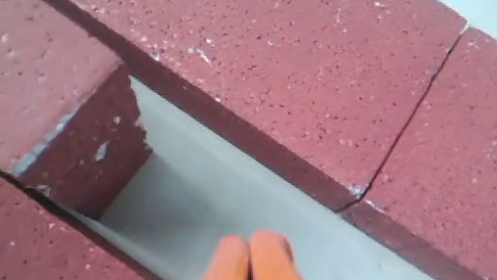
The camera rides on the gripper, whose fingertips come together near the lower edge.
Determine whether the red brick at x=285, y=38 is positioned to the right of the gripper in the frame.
Yes
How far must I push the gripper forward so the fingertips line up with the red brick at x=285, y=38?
14.2 cm
